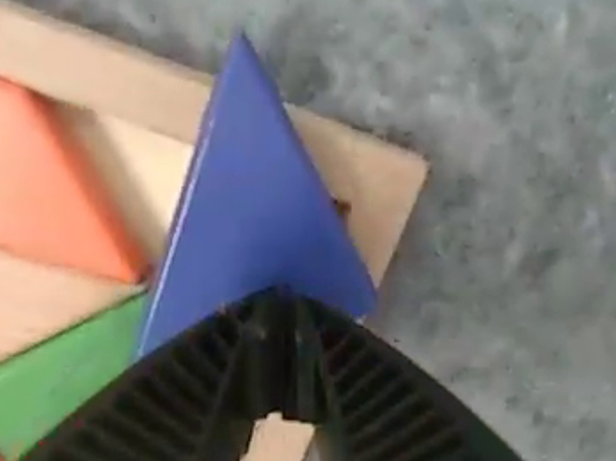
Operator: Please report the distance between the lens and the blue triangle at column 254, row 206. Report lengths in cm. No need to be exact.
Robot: 13 centimeters
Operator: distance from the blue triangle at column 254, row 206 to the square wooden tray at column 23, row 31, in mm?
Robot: 44 millimeters
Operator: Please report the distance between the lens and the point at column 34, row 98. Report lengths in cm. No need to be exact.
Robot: 13 centimeters
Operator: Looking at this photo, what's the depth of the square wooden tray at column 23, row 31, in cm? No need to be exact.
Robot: 12 centimeters
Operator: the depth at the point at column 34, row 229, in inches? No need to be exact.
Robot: 5 inches
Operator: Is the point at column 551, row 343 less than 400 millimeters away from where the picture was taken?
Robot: yes
